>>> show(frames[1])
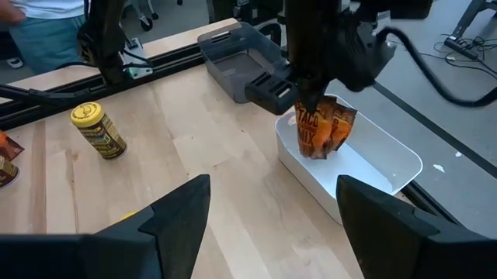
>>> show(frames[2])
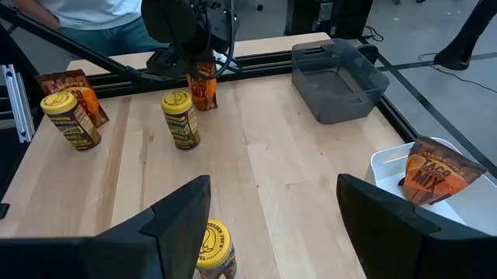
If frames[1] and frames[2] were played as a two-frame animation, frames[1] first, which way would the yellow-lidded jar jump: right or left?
right

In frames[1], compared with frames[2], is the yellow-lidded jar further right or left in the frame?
left

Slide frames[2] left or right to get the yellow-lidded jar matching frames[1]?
left

